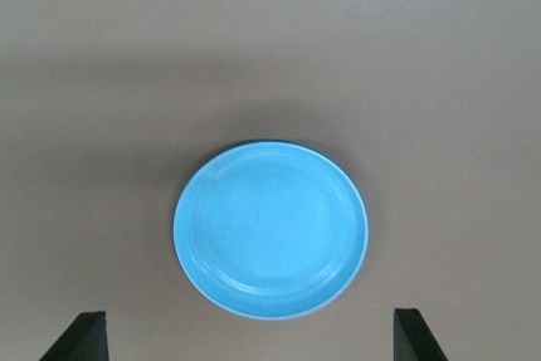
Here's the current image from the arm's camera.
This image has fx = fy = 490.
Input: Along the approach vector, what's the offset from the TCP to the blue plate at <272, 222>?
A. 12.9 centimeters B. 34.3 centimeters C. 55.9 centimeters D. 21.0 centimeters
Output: B.
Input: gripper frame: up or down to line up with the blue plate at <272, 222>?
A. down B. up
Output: A.
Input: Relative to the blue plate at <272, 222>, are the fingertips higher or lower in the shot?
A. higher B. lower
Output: B.
